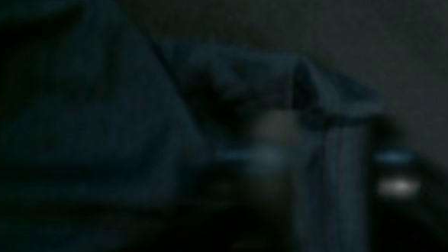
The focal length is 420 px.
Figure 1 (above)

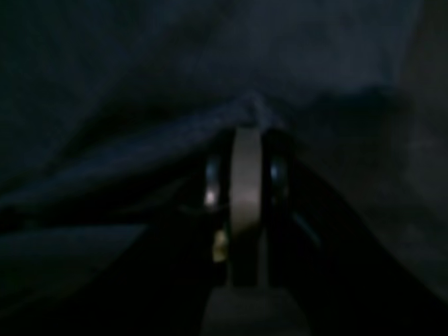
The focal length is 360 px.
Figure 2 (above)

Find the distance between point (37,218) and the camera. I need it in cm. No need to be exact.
About 15 cm.
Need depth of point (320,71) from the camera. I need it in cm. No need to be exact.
About 14 cm.
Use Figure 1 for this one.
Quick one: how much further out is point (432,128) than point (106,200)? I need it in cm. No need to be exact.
About 3 cm.
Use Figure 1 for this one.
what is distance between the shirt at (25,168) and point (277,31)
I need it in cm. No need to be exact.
About 10 cm.
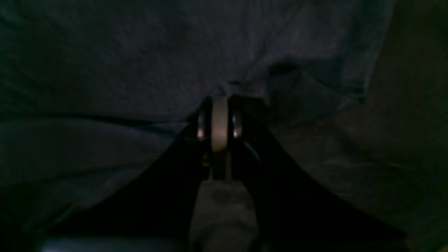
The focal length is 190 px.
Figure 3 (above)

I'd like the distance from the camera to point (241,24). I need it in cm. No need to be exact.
About 13 cm.
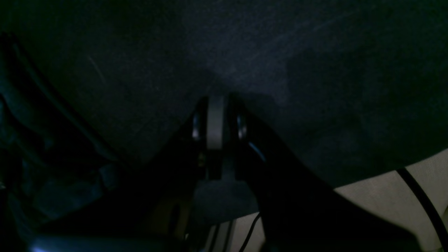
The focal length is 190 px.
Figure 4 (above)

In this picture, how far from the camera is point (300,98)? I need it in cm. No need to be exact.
About 13 cm.
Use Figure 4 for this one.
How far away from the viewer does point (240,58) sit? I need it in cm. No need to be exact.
About 12 cm.
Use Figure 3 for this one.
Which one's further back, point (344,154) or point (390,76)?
Point (344,154).
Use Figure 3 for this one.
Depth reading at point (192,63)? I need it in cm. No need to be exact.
About 14 cm.
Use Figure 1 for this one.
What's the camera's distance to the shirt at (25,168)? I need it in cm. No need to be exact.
About 16 cm.
